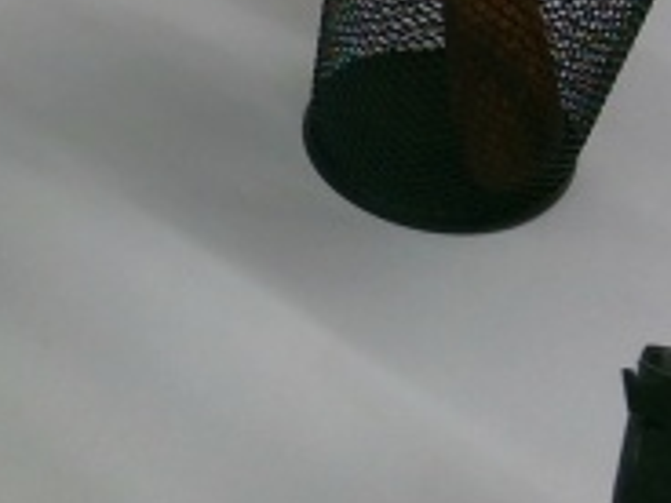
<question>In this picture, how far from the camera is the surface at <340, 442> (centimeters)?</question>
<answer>18.8 cm.</answer>
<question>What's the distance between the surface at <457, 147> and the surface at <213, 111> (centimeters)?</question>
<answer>8.6 cm.</answer>
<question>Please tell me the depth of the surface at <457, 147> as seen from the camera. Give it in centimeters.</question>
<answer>22.2 cm.</answer>
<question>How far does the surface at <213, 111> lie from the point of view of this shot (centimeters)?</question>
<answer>26.5 cm.</answer>
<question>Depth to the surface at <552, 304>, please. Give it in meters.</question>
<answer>0.227 m.</answer>
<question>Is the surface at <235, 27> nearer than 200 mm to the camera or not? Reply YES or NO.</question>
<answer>NO.</answer>
